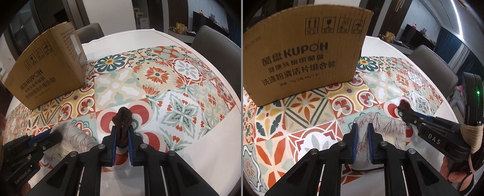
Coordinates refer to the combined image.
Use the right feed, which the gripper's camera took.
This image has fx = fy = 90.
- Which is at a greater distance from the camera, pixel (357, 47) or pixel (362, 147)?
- Pixel (357, 47) is the farther one.
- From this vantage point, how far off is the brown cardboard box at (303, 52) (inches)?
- I'd estimate 3.7 in.
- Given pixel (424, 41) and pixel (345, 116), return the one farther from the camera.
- Pixel (424, 41) lies farther out.
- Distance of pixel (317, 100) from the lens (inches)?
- Maybe 6.1 in.
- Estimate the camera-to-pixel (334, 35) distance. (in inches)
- 3.8 in or so.
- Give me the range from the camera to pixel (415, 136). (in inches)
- I'd say 6.4 in.
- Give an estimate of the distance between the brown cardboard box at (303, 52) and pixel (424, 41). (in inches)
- It's about 165.2 in.
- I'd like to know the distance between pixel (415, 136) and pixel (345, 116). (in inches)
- Straight line: 5.8 in.
